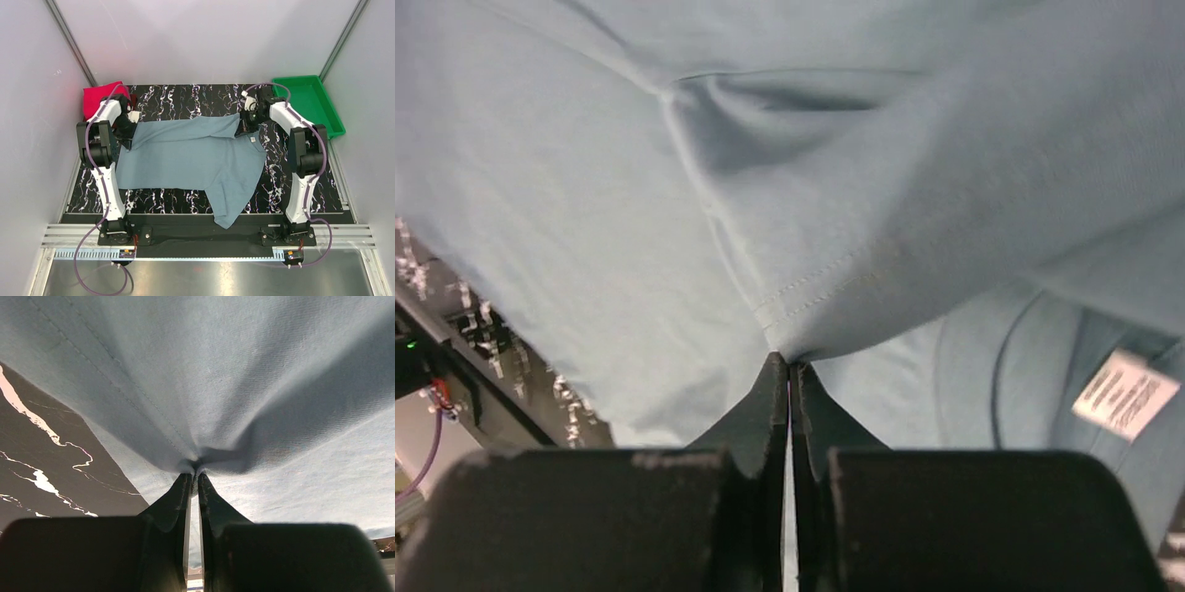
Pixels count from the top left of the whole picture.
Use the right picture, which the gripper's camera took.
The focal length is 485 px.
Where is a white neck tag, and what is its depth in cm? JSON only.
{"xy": [1124, 392], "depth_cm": 15.9}
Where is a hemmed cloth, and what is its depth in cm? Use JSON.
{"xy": [803, 186], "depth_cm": 18.1}
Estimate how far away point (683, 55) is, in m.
0.211
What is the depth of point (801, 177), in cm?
18.3
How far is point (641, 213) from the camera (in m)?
0.264
